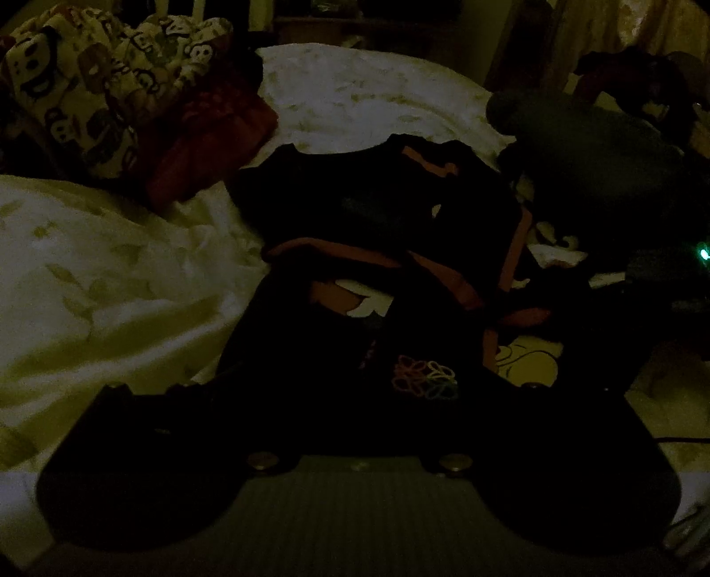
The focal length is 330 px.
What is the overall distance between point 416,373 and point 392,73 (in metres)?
0.821

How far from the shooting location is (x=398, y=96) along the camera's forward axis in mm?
625

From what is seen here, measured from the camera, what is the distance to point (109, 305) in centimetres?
13.6

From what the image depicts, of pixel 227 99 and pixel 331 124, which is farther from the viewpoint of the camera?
pixel 331 124

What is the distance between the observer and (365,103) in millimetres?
623

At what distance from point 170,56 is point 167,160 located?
0.587ft

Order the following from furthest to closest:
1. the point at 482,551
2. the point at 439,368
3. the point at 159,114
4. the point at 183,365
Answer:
the point at 159,114
the point at 439,368
the point at 183,365
the point at 482,551

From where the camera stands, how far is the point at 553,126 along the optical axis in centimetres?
34.4

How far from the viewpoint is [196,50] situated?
1.217 ft

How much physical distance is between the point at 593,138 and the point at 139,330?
50.8 centimetres

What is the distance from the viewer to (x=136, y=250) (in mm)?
193

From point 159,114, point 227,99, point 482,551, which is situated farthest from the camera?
point 227,99

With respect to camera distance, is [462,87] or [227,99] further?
[462,87]

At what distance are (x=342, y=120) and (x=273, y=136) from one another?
140 mm

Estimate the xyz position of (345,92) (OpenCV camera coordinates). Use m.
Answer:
(-0.035, -0.456, 0.663)

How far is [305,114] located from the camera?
23.28 inches

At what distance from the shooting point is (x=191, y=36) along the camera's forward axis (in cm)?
36.8

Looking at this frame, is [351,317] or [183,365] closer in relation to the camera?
[183,365]

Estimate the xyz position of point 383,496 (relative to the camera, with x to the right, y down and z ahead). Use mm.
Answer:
(5, 41, 55)

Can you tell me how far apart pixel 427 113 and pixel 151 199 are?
52.1 cm

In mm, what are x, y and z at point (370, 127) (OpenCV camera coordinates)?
(19, -298, 551)

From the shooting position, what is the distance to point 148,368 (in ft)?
0.445

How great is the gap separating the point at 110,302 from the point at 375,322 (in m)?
0.205
